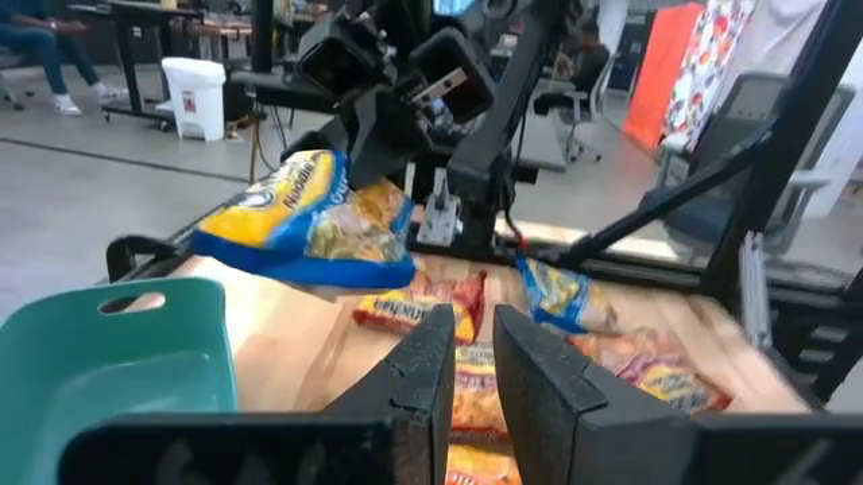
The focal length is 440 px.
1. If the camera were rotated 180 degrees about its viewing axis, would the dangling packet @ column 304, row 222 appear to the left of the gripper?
no
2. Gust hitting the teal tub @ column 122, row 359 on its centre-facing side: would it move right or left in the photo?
left
